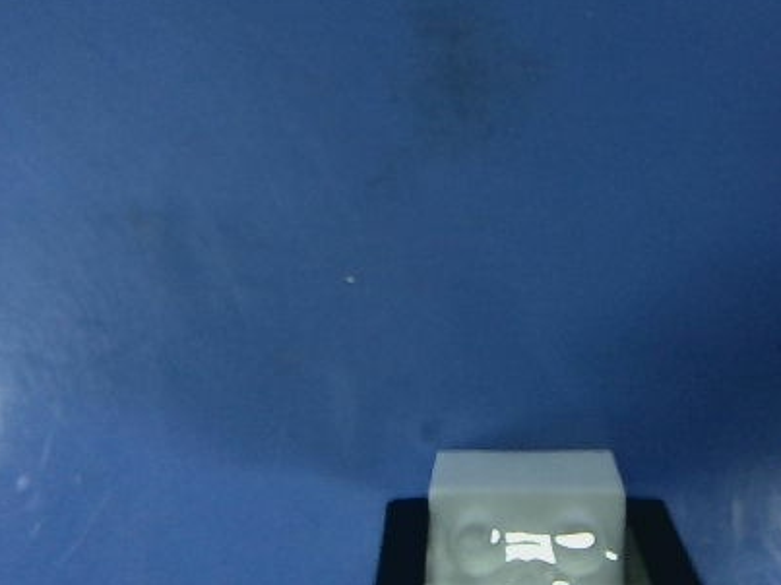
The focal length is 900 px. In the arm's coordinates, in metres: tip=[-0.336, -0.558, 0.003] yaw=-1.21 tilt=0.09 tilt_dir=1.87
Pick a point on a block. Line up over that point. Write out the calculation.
Block: pixel (526, 525)
Going straight down, the gripper lands at: (533, 545)
Gap right in the image ~ 0.000 m
Gap up in the image ~ 0.011 m
Image right, in the arm's axes = (cos(yaw), sin(yaw)) = (cos(-1.21), sin(-1.21)) = (0.353, -0.936)
Image up, in the arm's axes = (-sin(yaw), cos(yaw)) = (0.936, 0.353)
Move = gap right * image right + gap up * image up = 0.000 * (0.353, -0.936) + 0.011 * (0.936, 0.353) = (0.010, 0.004) m
Target = tip + move = (-0.336, -0.558) + (0.010, 0.004) = (-0.326, -0.554) m
Distance to move = sqrt(0.010**2 + 0.004**2) = 0.011 m
Already lined up (within 0.02 m)? 0.011 < 0.02, so yes
